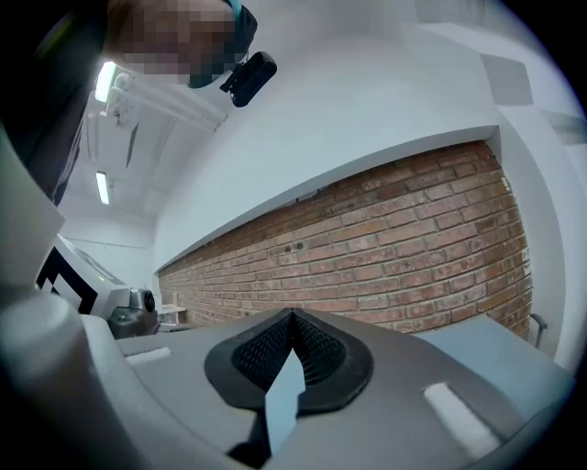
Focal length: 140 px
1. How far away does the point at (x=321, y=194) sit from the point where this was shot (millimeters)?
That's 628 mm.
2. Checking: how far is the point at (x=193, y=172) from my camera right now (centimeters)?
137.6 cm from the camera.
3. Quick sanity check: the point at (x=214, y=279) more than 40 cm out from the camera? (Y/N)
Y
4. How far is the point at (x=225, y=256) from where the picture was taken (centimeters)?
Depth: 98.1 cm.
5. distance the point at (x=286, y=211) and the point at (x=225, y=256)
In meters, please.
Roughly 0.616 m.
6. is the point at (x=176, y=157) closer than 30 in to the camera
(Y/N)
N
